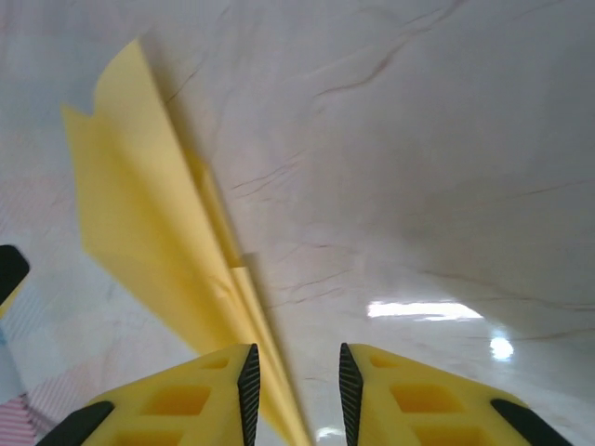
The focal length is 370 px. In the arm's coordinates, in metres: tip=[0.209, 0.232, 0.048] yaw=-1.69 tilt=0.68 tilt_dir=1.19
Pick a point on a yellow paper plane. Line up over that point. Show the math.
Yellow paper plane: at (153, 225)
Spot straight below the gripper: (370, 300)
Offset right in the image ≈ -0.108 m
Offset up in the image ≈ 0.011 m
Image right, in the arm's axes = (cos(yaw), sin(yaw)) = (cos(-1.69), sin(-1.69)) = (-0.119, -0.993)
Image up, in the arm's axes = (-sin(yaw), cos(yaw)) = (0.993, -0.119)
Move = offset right × image right + offset up × image up = -0.108 × (-0.119, -0.993) + 0.011 × (0.993, -0.119) = (0.024, 0.106) m
Goal = tip + move = (0.209, 0.232) + (0.024, 0.106) = (0.233, 0.338) m
Length of the move = √(0.024² + 0.106²) = 0.109 m
Lined up before the move (within 0.02 m)? 0.109 ≥ 0.02, so no
